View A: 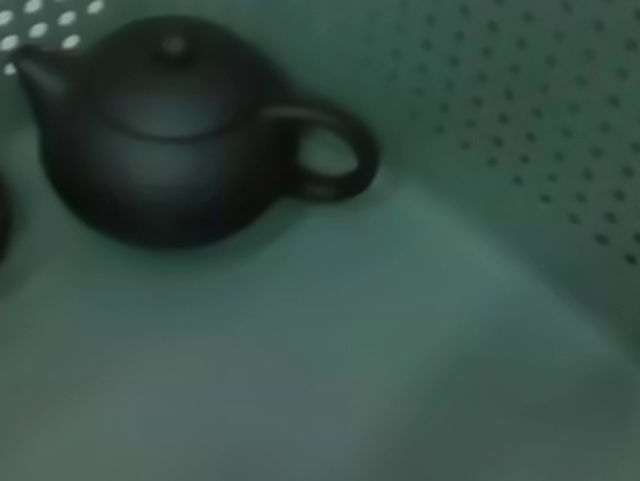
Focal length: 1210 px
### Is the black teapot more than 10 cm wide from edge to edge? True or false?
false

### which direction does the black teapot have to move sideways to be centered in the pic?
right

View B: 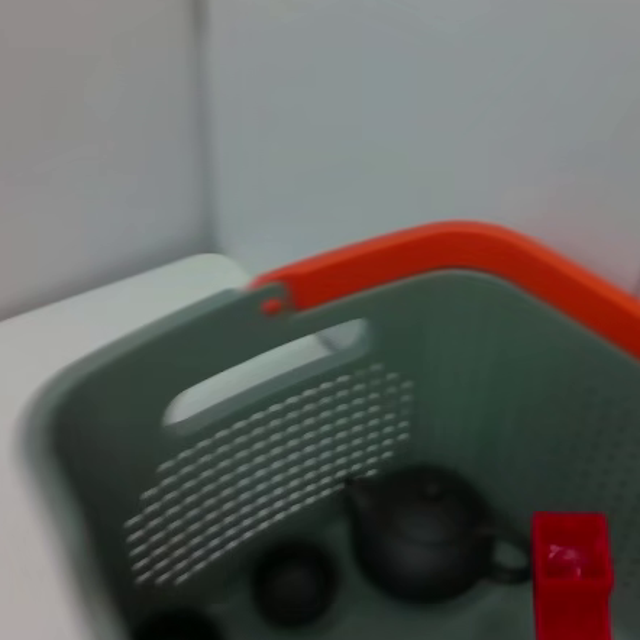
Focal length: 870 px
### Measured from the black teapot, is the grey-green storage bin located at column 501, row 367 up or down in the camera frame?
up

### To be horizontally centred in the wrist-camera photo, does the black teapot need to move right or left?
left

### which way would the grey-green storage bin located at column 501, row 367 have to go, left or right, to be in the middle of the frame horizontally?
left

